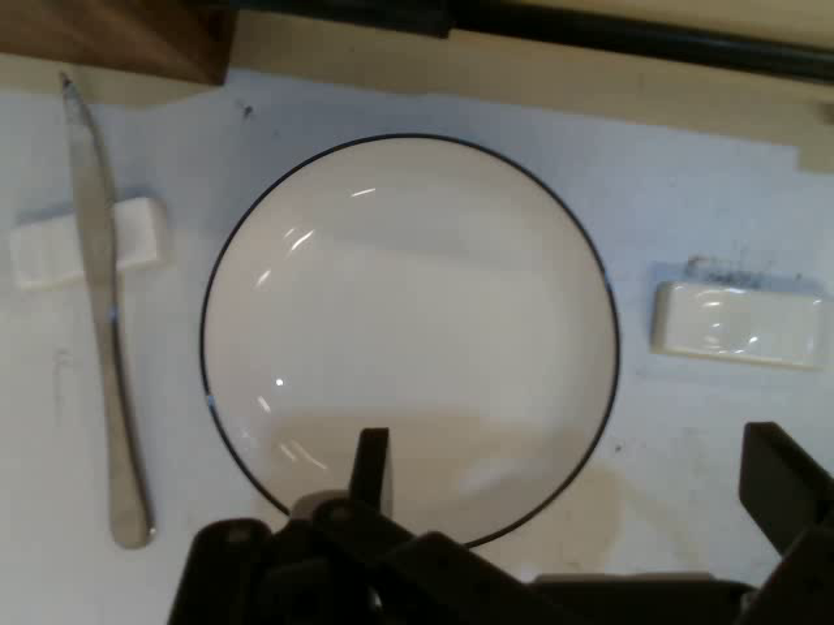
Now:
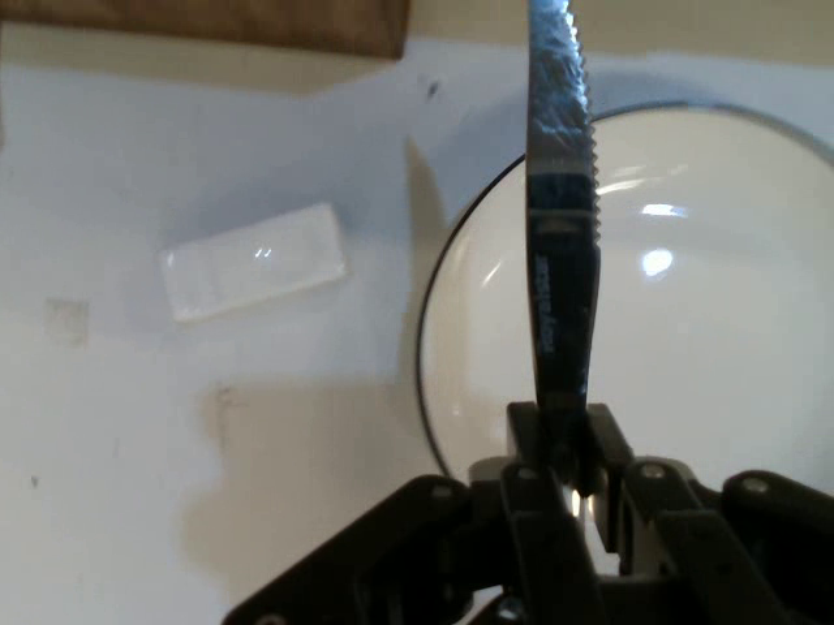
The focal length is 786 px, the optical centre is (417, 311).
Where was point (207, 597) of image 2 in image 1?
[34, 525]
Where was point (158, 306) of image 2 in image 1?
[12, 278]
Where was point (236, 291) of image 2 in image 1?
[68, 267]
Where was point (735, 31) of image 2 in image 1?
[495, 78]
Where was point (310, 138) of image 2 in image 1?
[146, 145]
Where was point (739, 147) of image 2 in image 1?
[477, 173]
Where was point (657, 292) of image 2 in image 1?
[419, 290]
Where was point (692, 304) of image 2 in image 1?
[447, 302]
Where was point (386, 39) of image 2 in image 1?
[199, 67]
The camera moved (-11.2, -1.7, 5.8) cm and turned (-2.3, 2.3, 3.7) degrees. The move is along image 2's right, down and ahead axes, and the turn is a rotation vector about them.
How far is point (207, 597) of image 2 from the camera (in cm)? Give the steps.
Same point in image 1: (34, 525)
Lens distortion: small
Without the rotation = (34, 525) rotated by (2.3, -2.3, -3.7) degrees = (12, 521)
Shift in x = 12 - 207 = -195 px
Pixels from centre = 12 - 417 = -405 px
Depth = (focal length * move right - pixels from centre * move ahead) / shift = (786 * (-11.2) - (-405) * 5.8) / (-195) = (-8803.2 - (-2349)) / (-195) = -6454.2 / (-195) = 33.1 cm
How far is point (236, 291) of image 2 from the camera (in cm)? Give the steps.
Same point in image 1: (68, 267)
Lens distortion: small
Without the rotation = (68, 267) rotated by (2.3, -2.3, -3.7) degrees = (25, 258)
Shift in x = 25 - 236 = -211 px
Pixels from centre = 25 - 417 = -392 px
Depth = (focal length * move right - pixels from centre * move ahead) / shift = (786 * (-11.2) - (-392) * 5.8) / (-211) = (-8803.2 - (-2273.6)) / (-211) = -6529.6 / (-211) = 30.9 cm
